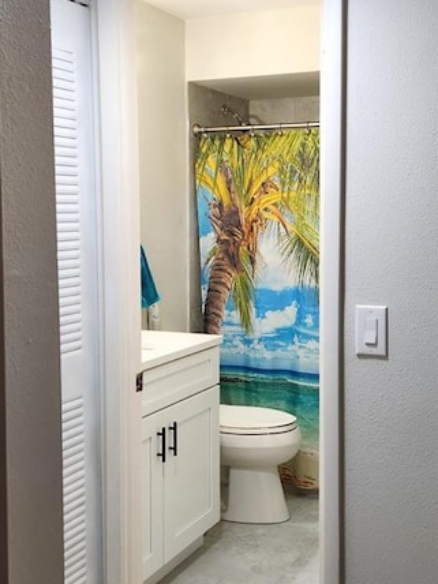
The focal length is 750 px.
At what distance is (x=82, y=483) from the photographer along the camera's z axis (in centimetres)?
223

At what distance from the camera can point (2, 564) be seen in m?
1.23

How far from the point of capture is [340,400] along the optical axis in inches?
75.8

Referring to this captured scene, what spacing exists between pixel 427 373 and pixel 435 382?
0.03 m

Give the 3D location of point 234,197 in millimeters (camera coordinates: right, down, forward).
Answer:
(80, -486, 3830)

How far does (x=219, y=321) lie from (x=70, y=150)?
1.92m

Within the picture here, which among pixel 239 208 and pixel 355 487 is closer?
pixel 355 487

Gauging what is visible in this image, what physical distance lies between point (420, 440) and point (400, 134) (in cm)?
76

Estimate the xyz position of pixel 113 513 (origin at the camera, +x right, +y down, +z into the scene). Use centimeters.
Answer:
(-31, 66, 229)

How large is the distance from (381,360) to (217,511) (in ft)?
5.63

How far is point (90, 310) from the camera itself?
2234mm

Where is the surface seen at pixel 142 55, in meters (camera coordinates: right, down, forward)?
(-0.34, -1.05, 3.34)

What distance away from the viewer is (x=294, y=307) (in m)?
3.79

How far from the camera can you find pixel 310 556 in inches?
128

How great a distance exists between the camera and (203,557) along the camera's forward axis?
3.27 meters

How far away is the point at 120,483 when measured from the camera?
2291mm

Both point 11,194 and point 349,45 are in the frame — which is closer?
point 11,194

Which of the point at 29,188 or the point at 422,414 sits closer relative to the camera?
the point at 29,188

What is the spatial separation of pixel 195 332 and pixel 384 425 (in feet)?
7.22

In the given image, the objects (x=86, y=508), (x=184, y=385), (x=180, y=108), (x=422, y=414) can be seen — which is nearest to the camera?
(x=422, y=414)

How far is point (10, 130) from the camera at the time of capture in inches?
46.9

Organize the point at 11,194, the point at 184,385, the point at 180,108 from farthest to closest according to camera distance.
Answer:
1. the point at 180,108
2. the point at 184,385
3. the point at 11,194

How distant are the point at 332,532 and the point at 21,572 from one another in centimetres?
96
